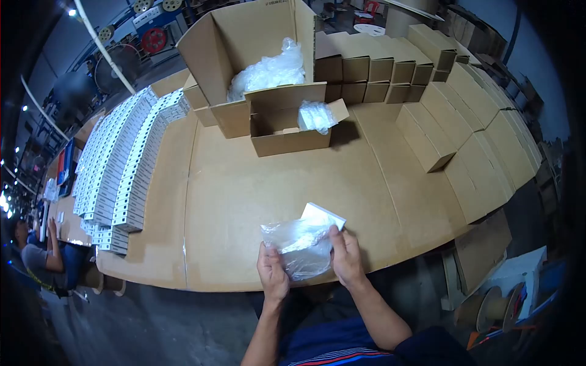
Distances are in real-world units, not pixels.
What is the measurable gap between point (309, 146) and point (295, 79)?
256 mm

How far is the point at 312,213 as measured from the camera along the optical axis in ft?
1.18

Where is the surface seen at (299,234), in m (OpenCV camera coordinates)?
(0.020, 0.093, 0.336)

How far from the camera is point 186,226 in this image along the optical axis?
494mm

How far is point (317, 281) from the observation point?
1.307 feet

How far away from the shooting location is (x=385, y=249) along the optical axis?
409mm

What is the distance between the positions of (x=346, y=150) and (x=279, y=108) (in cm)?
23.6

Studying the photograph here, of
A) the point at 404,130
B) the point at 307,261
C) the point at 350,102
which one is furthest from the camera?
the point at 350,102

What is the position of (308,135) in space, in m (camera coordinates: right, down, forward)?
(0.053, -0.127, 0.484)

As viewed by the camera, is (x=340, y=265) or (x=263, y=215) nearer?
(x=340, y=265)

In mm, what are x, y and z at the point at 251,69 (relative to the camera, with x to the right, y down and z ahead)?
(-137, -422, 598)

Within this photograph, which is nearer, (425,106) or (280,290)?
(280,290)

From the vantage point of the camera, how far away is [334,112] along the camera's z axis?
470 mm

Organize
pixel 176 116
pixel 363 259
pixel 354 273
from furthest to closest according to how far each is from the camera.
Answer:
pixel 176 116 → pixel 363 259 → pixel 354 273

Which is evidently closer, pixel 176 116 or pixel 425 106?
pixel 425 106

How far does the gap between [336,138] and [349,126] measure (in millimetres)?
69

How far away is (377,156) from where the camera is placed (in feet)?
1.73

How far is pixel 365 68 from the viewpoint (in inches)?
19.26

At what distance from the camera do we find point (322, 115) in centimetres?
48.2

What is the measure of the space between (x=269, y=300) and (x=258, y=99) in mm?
481

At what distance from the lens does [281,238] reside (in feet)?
1.08

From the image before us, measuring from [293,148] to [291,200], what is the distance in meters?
0.14

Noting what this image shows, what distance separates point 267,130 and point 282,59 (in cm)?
26.4
